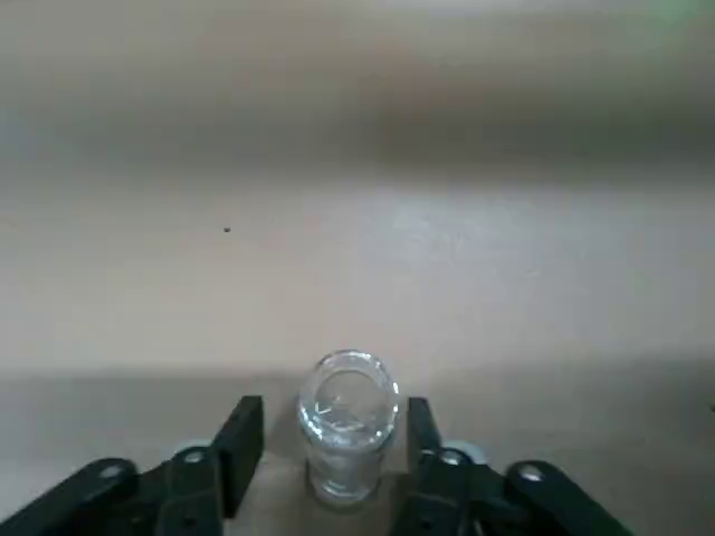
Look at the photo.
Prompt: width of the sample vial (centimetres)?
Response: 2.7cm

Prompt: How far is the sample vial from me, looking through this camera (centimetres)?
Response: 12.2cm

